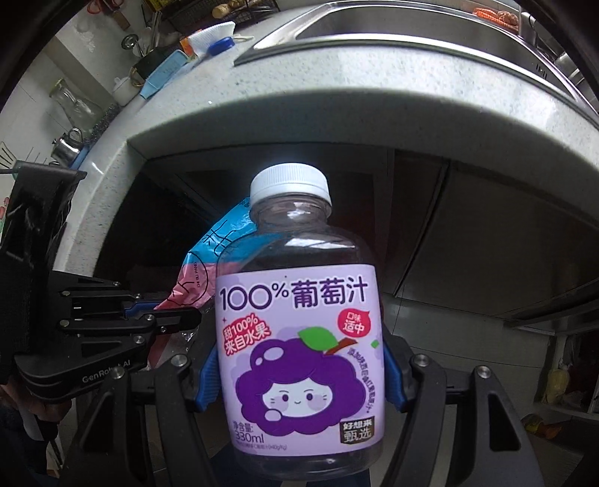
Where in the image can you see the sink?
(411, 22)

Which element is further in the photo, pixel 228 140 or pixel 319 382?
pixel 228 140

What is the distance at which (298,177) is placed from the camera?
0.290 feet

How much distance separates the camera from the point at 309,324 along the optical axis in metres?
0.07

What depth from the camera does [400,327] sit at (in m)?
0.73

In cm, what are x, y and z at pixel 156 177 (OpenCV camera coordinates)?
(-22.3, -12.1, 28.2)

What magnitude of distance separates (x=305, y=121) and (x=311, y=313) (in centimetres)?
11.4

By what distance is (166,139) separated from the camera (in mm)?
177

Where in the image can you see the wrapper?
(210, 258)

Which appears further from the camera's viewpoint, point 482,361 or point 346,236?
point 482,361

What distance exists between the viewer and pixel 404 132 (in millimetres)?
103

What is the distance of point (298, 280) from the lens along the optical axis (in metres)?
0.07

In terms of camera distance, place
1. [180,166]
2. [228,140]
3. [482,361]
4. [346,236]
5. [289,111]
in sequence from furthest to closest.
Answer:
[482,361] > [180,166] > [228,140] > [289,111] > [346,236]

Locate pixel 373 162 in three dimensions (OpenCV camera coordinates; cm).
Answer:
(5.0, -6.5, 14.4)

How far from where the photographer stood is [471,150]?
90mm

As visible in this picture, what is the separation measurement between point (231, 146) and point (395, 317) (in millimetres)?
767

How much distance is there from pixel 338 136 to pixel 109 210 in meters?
0.28

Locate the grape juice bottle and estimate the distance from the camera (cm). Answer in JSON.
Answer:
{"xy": [299, 337], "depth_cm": 6.7}

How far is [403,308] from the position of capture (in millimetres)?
749

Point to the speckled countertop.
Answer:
(374,86)

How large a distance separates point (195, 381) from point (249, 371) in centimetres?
2.0
